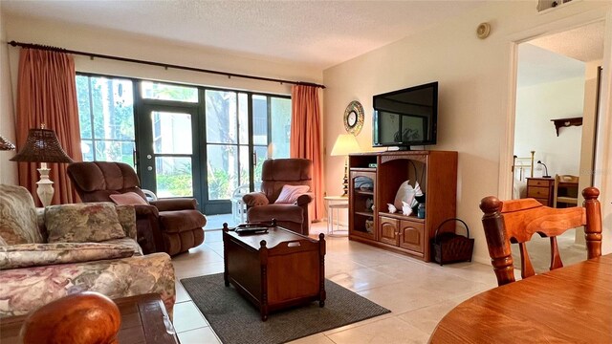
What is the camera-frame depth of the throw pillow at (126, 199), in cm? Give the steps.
Opposite edges: (110, 198), (145, 198)
True span across the view ≈ 35.7 cm
Span in the image = 145 − 110 = 35 px
Focal length ≈ 330 px
Depth = focal length × true span ÷ span in the image = 330 × 35.7 ÷ 35 = 336.6 cm
